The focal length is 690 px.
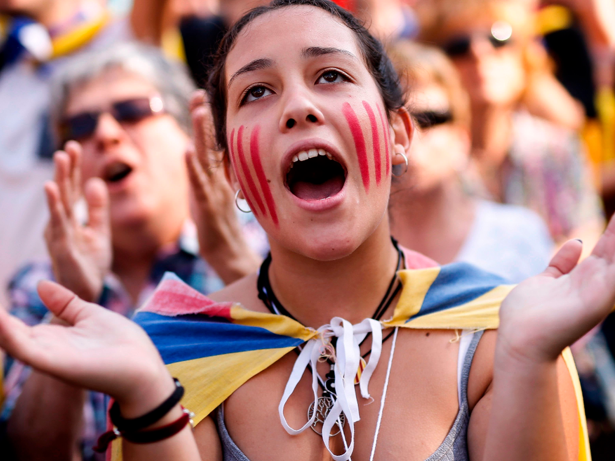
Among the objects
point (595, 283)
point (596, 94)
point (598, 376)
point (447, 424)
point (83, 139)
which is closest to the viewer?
point (595, 283)

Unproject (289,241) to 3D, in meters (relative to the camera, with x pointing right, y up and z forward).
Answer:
(-0.04, -0.03, 1.74)

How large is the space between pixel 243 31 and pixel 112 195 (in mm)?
1265

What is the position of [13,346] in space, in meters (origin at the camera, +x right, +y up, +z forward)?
(-0.59, -0.23, 1.37)

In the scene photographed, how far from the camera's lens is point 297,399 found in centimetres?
176

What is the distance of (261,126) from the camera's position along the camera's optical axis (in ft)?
5.83

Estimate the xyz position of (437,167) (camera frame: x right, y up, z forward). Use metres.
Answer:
(0.64, 0.31, 3.37)

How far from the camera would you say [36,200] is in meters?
3.70

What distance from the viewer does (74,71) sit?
124 inches

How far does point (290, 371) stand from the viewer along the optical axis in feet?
5.95

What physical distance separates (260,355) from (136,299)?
1.26m

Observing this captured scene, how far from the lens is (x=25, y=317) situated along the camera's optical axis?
2.63m

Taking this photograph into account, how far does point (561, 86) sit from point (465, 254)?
83.1 inches

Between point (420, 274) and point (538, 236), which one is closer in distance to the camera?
point (420, 274)

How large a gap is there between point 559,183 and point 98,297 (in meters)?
2.77

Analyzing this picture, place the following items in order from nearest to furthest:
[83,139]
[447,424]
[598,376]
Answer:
[447,424] < [83,139] < [598,376]

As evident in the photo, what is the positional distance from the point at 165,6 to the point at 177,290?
2.70m

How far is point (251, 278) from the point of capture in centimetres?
212

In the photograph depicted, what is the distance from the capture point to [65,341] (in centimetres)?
147

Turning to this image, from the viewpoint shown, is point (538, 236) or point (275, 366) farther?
point (538, 236)

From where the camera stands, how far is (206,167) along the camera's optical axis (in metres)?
2.52

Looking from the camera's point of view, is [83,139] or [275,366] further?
[83,139]

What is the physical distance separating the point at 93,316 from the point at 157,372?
0.20 metres
